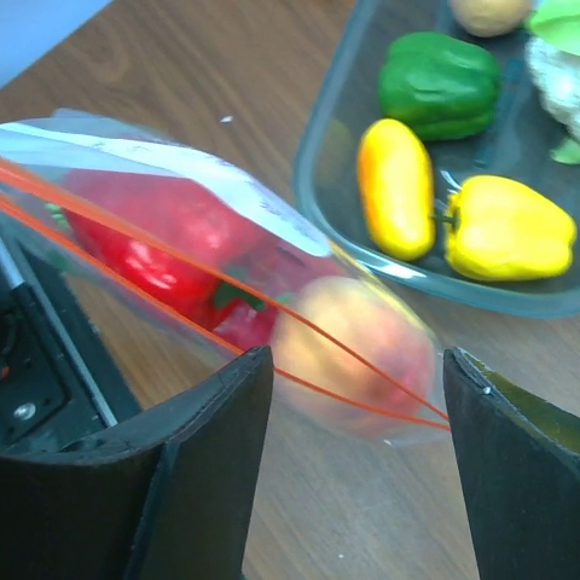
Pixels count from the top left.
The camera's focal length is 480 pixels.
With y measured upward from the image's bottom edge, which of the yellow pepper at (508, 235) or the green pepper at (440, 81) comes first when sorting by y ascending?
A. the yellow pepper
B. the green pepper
A
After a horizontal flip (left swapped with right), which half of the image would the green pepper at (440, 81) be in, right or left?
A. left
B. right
A
